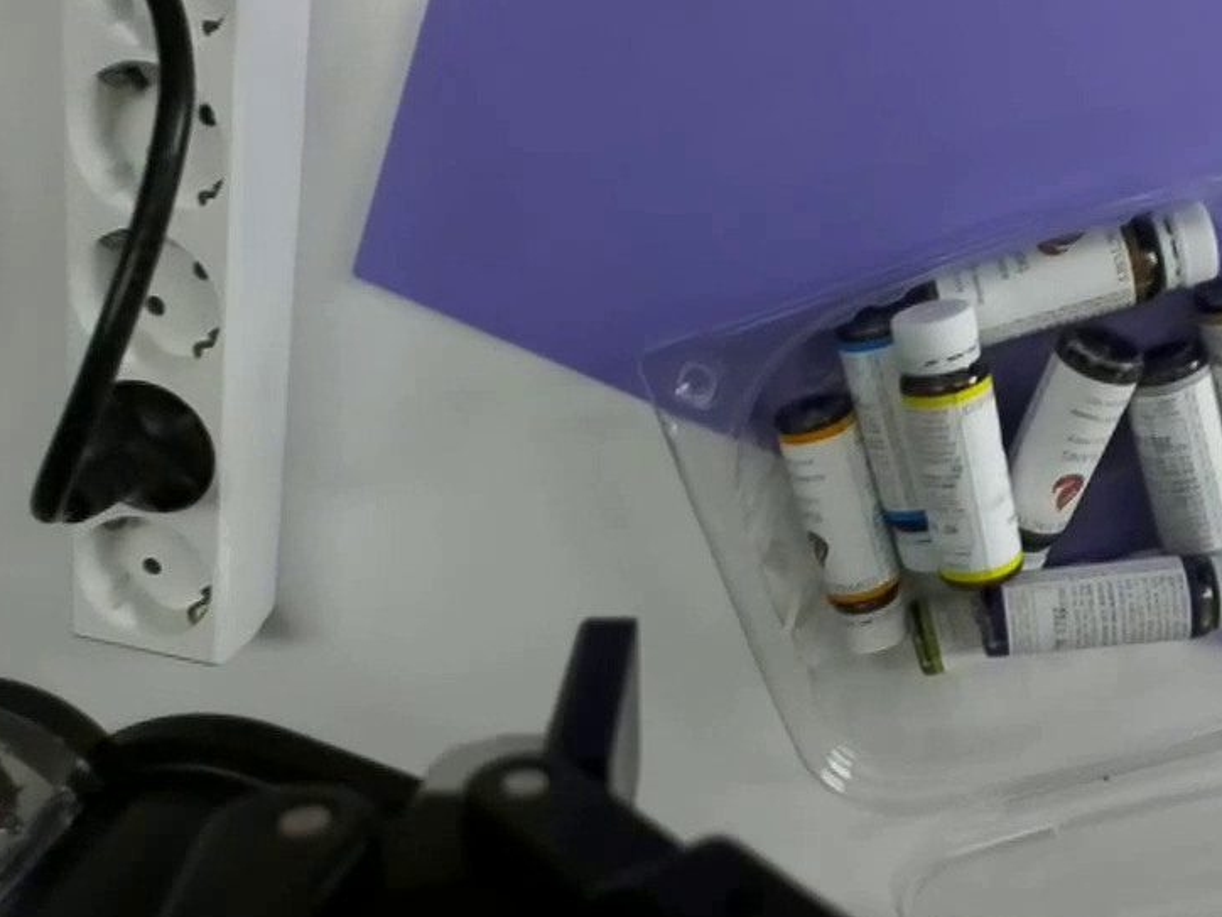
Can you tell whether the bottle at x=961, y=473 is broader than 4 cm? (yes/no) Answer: no
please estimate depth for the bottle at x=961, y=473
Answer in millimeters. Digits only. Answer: 327
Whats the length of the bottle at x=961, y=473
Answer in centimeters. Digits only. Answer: 7.9
